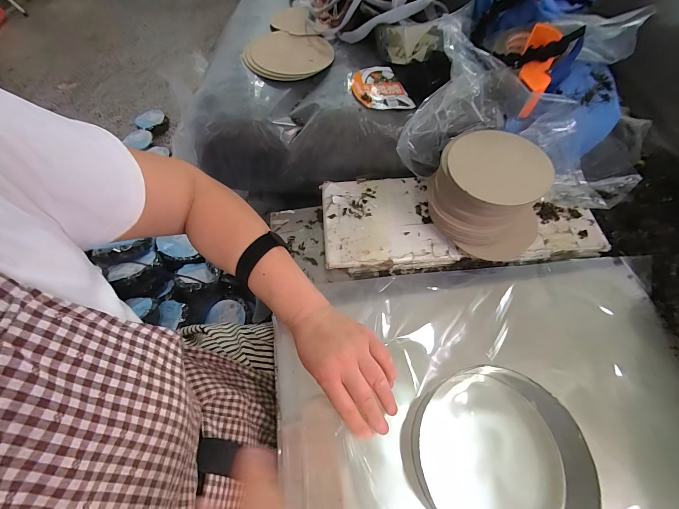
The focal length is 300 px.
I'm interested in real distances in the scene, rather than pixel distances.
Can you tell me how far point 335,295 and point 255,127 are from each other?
31.6 cm

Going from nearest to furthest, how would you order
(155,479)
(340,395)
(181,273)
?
(155,479) → (340,395) → (181,273)

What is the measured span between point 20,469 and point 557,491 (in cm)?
46.9

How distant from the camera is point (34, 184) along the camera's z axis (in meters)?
0.196

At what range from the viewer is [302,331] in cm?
35.0

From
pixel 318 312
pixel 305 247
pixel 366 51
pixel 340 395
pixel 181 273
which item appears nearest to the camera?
pixel 340 395

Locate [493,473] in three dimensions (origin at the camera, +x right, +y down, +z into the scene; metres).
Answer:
(0.177, 0.252, 0.351)

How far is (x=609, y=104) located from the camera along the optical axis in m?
0.486

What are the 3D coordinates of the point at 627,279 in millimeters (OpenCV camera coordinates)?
(442, 38, 468)

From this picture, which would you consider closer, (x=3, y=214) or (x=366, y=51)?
(x=3, y=214)

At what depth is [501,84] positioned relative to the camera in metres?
0.489

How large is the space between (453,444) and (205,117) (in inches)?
23.99

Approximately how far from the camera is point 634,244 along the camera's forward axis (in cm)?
49.1

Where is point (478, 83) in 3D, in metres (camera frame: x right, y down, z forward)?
(0.221, -0.272, 0.485)

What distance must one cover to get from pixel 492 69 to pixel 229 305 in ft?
2.908

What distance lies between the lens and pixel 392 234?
0.508m

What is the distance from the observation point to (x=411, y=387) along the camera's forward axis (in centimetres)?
40.2

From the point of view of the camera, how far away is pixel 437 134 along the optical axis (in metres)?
0.495

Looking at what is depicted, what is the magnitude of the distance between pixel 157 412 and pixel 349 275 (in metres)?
0.332

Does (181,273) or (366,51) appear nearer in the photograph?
(366,51)

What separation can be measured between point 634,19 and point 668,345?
1.522 ft

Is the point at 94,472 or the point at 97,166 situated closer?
the point at 94,472

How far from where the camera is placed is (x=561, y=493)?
1.110ft
